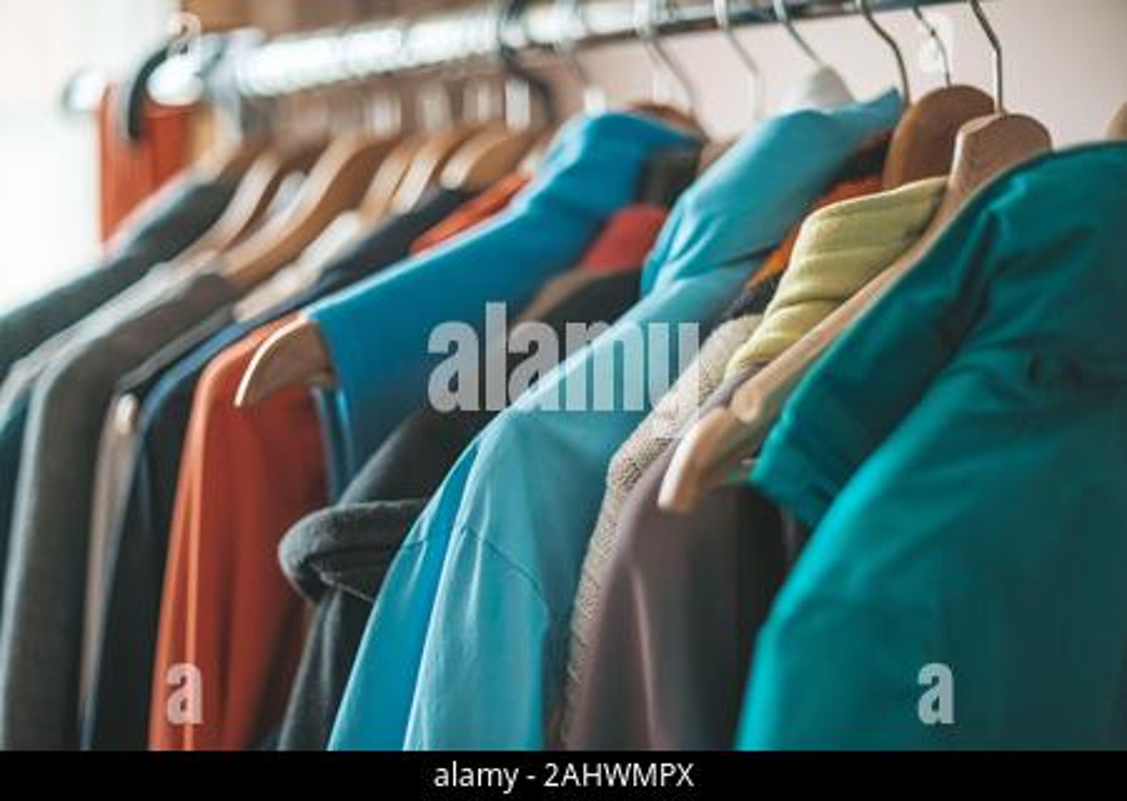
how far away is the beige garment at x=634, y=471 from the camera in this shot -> Judging by eye, the beige garment at x=634, y=471 is 167 cm from the camera.
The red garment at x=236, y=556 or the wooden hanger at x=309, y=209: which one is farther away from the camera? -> Looking at the red garment at x=236, y=556 and the wooden hanger at x=309, y=209, the one further back is the wooden hanger.
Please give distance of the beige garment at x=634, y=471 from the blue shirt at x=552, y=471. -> The blue shirt at x=552, y=471 lies at a distance from the beige garment at x=634, y=471 of about 8 cm.
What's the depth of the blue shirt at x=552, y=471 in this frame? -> The image puts the blue shirt at x=552, y=471 at a depth of 173 cm.
